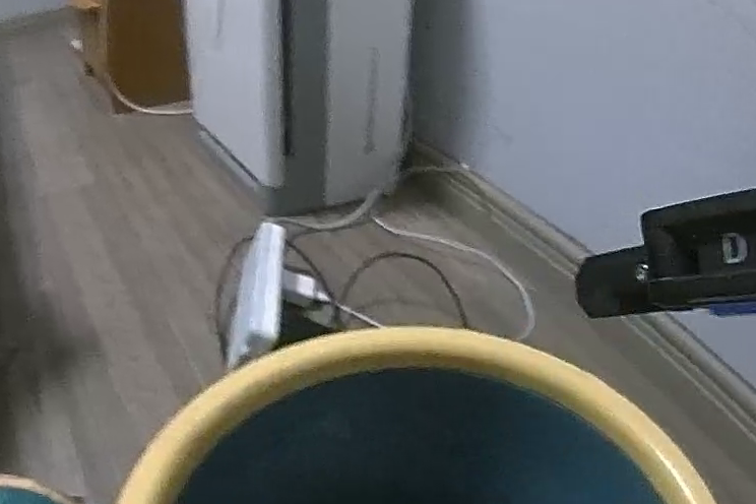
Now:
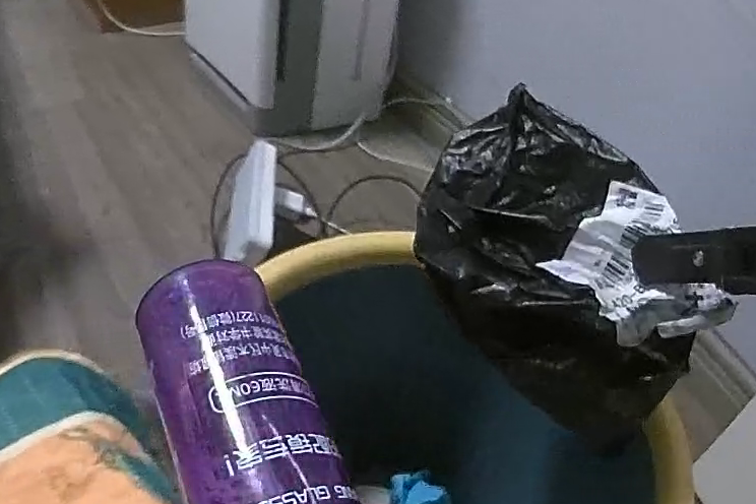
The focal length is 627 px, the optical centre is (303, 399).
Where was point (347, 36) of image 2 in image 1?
[354, 104]
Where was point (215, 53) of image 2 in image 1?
[223, 129]
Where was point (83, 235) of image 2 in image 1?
[85, 329]
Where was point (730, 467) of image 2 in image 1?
out of view
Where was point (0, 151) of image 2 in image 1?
[5, 240]
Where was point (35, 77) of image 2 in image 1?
[44, 162]
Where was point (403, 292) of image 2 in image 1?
[399, 399]
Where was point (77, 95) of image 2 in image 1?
[85, 179]
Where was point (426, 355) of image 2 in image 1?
[432, 467]
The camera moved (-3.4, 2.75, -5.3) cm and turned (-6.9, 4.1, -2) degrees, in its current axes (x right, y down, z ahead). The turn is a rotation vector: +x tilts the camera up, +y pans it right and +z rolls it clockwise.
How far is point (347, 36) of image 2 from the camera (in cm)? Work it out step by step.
In image 1: (354, 104)
Lens distortion: too large to triangulate
Estimated depth ≈ 84.1 cm
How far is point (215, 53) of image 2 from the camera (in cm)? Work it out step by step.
In image 1: (223, 129)
Lens distortion: too large to triangulate
Estimated depth ≈ 96.7 cm
